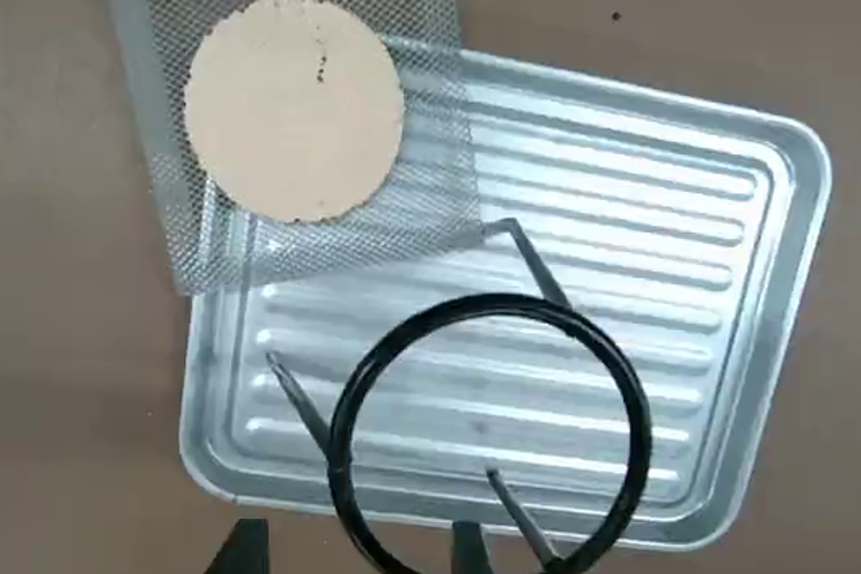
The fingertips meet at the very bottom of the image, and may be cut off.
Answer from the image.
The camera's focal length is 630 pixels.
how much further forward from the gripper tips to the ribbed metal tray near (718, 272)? About 0.139 m.
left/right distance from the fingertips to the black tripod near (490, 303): Right 0.031 m.
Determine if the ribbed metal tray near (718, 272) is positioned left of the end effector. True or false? False.
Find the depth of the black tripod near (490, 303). About 0.149 m.
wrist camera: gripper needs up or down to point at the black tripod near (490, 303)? Up.
